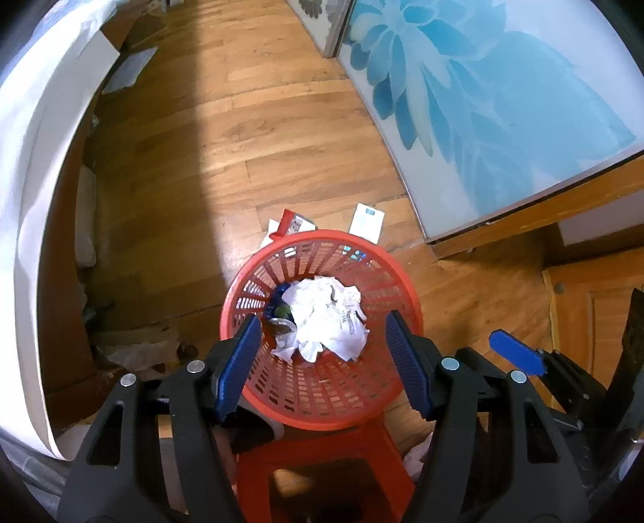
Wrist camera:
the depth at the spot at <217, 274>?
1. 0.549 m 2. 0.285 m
1.
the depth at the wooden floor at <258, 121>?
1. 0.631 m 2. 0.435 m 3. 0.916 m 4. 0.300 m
1.
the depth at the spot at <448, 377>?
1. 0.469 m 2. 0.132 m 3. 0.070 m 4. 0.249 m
3.
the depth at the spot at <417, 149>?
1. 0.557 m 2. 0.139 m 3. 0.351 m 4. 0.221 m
1.
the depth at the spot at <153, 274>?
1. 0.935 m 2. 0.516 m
2.
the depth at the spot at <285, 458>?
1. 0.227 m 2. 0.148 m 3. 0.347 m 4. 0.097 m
3.
